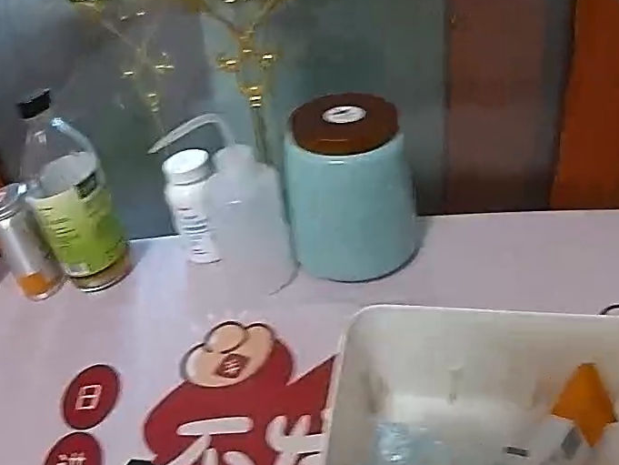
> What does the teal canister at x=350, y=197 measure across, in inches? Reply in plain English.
From the image, the width of the teal canister at x=350, y=197 is estimated at 4.0 inches.
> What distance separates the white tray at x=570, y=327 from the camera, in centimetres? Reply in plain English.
From the viewpoint of this photo, the white tray at x=570, y=327 is 33.1 centimetres away.
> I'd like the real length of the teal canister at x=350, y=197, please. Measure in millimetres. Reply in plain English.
The longest side of the teal canister at x=350, y=197 is approximately 161 millimetres.
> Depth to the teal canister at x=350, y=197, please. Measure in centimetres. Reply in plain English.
Along the camera's viewing axis, the teal canister at x=350, y=197 is 41.6 centimetres out.
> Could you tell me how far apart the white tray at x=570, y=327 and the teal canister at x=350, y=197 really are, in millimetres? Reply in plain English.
The white tray at x=570, y=327 and the teal canister at x=350, y=197 are 190 millimetres apart.
